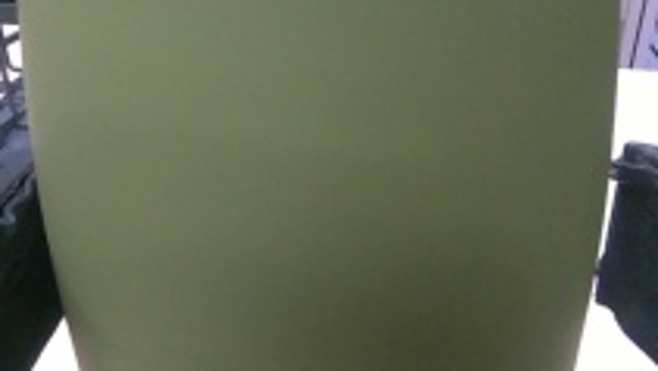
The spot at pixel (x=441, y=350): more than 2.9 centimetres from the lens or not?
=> Yes
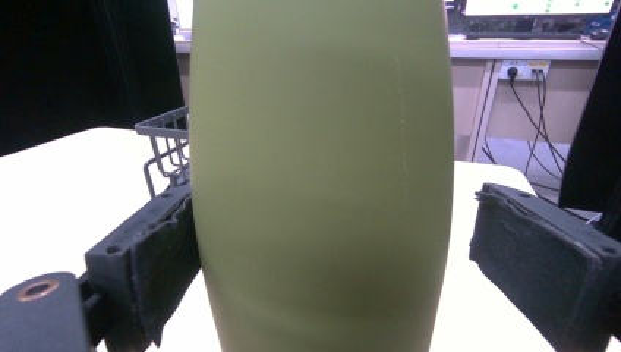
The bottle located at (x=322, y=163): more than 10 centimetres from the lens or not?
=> No
